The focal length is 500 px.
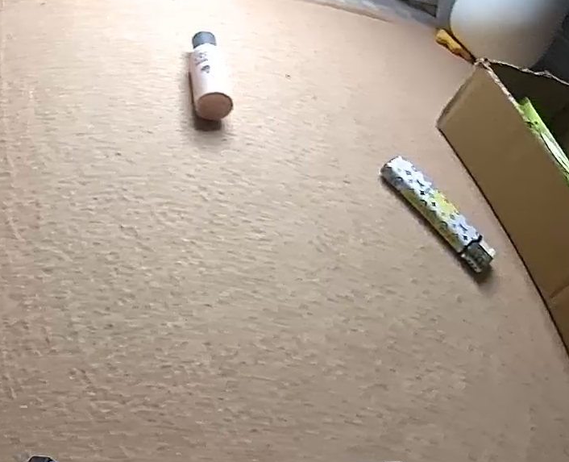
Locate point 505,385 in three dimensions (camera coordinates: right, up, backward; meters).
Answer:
(0.127, -0.080, -0.251)

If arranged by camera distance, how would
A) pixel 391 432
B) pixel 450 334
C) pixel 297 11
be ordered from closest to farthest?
pixel 391 432, pixel 450 334, pixel 297 11

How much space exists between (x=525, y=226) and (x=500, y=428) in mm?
145

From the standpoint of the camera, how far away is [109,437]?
16.4cm

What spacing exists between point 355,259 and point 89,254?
13.4cm

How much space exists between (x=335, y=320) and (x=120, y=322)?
100mm

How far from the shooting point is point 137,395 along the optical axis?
6.99 inches

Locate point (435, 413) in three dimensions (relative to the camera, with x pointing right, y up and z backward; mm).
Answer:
(76, -85, -223)

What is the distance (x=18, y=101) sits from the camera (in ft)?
0.812

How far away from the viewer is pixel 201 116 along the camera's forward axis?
28.5 centimetres

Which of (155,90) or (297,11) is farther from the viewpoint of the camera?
(297,11)

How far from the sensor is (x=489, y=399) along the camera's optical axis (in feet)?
0.789

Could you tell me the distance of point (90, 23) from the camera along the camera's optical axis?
31.2 centimetres

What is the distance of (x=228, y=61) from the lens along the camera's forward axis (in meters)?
0.331

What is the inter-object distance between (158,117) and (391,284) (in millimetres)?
158

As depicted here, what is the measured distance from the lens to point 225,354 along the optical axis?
20.2 centimetres

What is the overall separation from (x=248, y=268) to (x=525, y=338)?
0.179 meters

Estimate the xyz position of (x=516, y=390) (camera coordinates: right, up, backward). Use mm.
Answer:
(135, -84, -252)

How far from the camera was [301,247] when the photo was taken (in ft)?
0.825

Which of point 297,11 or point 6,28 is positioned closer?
point 6,28

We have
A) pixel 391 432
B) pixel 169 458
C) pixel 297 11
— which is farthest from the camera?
pixel 297 11

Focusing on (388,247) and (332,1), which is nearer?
(388,247)

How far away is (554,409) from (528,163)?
0.514 feet
